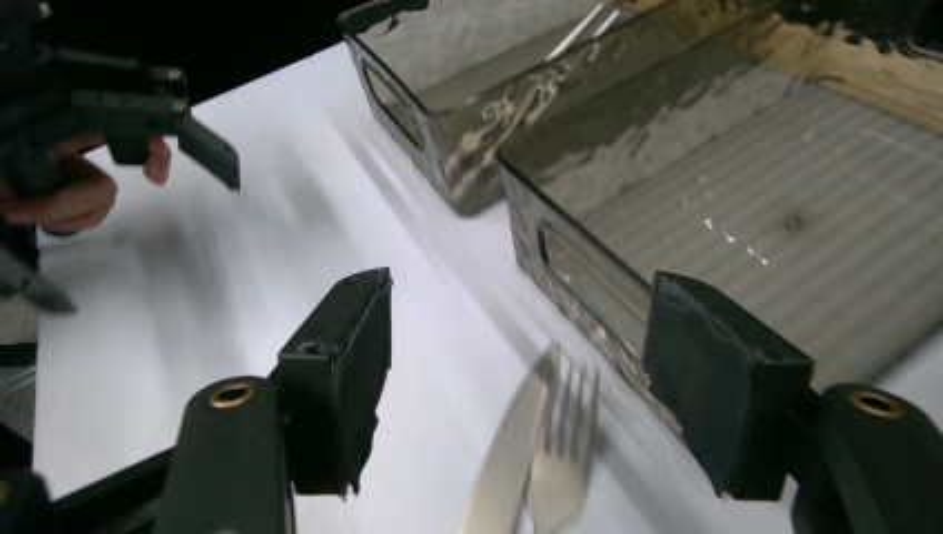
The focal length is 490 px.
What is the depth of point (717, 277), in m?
0.240
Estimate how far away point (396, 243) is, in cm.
29.6
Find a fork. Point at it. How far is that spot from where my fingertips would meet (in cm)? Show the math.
Where the fingertips would meet: at (509, 295), depth ≈ 11.2 cm
Fork: at (561, 461), depth ≈ 19.9 cm
Forward = object depth - fingertip depth = 19.9 - 11.2 = 8.7 cm
Right of the fingertips ≈ 2.9 cm
Down from the fingertips ≈ 7.4 cm
Straight-line distance = sqrt(forward^2 + right^2 + down^2) = sqrt(8.7^2 + 2.9^2 + 7.4^2) = 11.8 cm
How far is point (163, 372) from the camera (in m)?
0.268
